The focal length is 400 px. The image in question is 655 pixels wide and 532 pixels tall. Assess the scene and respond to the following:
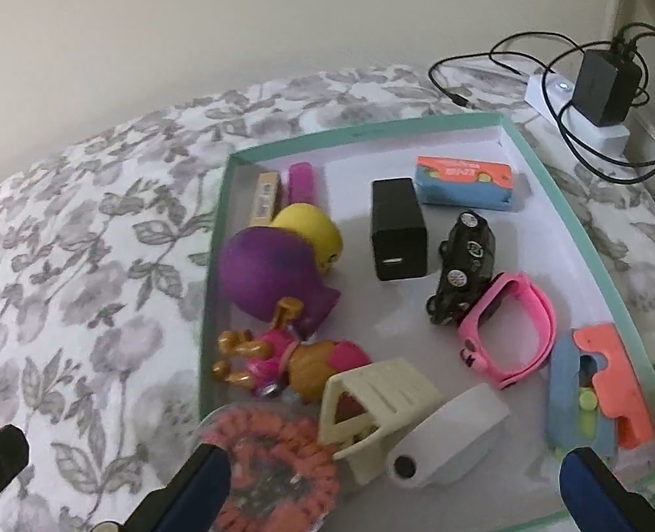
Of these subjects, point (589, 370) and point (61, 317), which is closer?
point (589, 370)

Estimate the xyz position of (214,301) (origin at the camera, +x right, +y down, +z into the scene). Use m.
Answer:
(-0.067, 0.019, 0.228)

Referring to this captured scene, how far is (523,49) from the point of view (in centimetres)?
43.1

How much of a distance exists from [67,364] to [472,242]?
298mm

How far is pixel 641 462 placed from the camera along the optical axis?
5.44 inches

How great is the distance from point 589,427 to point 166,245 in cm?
31.2

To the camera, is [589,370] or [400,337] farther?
[400,337]

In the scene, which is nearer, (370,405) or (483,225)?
(370,405)

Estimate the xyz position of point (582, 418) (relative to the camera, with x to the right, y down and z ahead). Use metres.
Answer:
(0.119, 0.069, 0.149)

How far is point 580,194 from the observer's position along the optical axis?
26.4 cm

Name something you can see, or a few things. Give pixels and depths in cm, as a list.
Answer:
- black charger cube (398, 238): 21.3 cm
- black toy car (463, 264): 20.2 cm
- cream toy house (379, 413): 13.8 cm
- pink watch (508, 328): 20.3 cm
- teal-rimmed tray (580, 240): 20.8 cm

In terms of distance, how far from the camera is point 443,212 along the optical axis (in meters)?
0.265

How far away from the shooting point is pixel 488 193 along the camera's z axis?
9.86 inches

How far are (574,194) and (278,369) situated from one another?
9.88 inches

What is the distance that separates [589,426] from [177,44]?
58.2 centimetres

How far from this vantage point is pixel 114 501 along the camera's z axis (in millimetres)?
185

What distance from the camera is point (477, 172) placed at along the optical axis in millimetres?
259

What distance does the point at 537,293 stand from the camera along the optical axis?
0.643 ft
